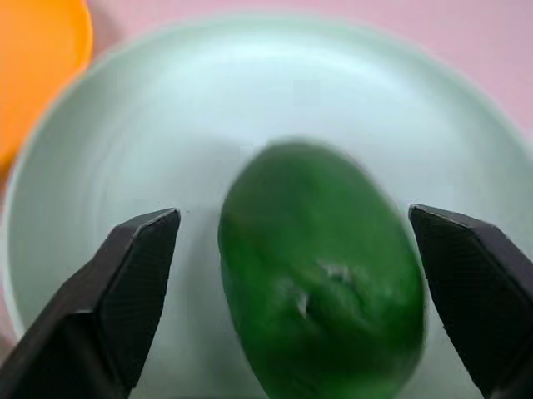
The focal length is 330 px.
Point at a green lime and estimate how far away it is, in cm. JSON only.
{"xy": [321, 278], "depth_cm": 7.2}
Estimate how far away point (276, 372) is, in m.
0.07
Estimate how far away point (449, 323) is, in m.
0.08
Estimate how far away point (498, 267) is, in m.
0.06
